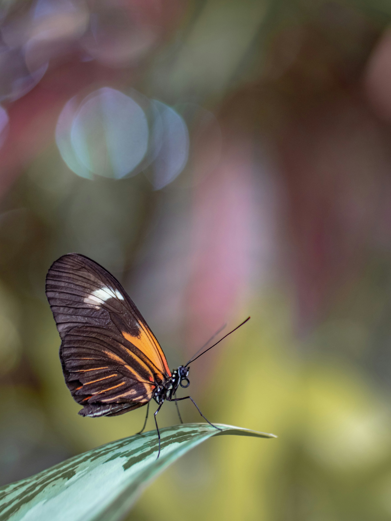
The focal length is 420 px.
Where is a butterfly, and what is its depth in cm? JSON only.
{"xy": [108, 344], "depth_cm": 9.4}
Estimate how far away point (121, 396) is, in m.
0.094
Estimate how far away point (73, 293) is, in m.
0.094
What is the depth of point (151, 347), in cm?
9.5
